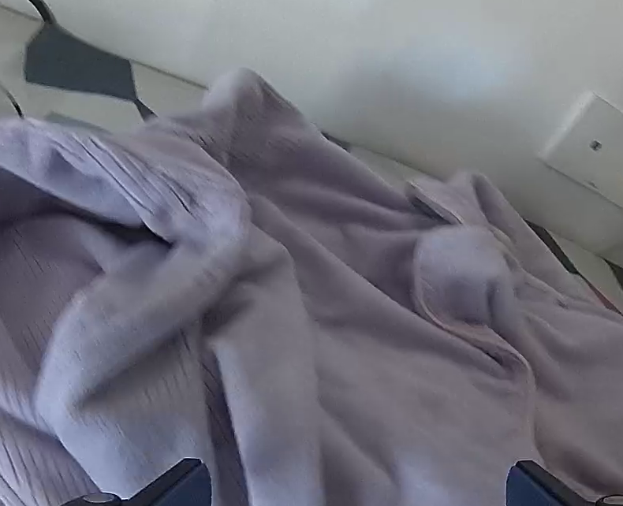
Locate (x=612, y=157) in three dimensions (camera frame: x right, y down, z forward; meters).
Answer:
(0.303, -0.107, 0.542)

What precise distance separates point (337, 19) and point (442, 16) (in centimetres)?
8.6

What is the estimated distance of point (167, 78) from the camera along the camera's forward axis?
0.466 metres

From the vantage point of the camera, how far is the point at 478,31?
1.515 feet

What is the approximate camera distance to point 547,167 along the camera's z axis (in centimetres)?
54.9

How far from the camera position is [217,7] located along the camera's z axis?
1.445ft

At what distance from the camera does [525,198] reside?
0.573 m

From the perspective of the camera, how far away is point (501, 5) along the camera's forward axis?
446 millimetres

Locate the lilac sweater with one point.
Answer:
[229,313]

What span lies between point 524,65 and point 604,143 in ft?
0.420

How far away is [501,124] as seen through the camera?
519 mm

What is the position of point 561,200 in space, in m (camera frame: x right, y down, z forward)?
(0.258, -0.060, 0.576)

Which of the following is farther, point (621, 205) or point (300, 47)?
point (621, 205)

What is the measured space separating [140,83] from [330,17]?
15.7 centimetres

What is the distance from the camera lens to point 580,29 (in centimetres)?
45.8

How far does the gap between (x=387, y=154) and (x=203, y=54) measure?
18.9 centimetres
